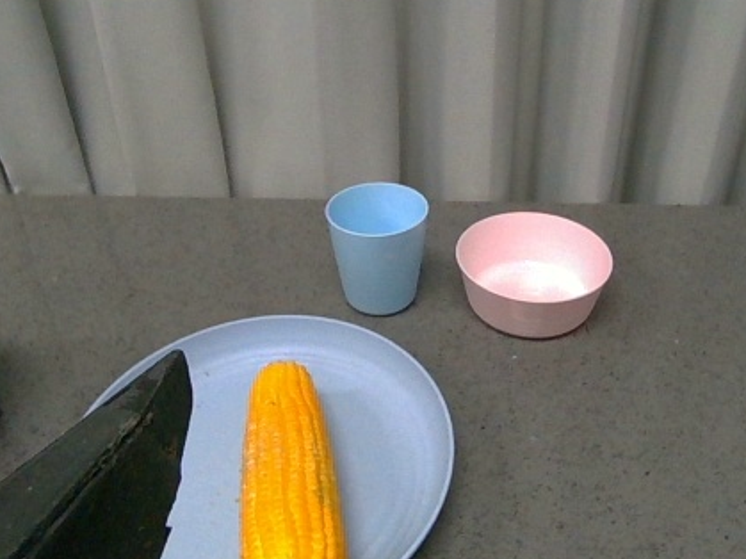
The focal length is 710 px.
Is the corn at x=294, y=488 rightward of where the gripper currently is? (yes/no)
No.
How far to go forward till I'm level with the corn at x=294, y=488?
Roughly 16.3 centimeters.
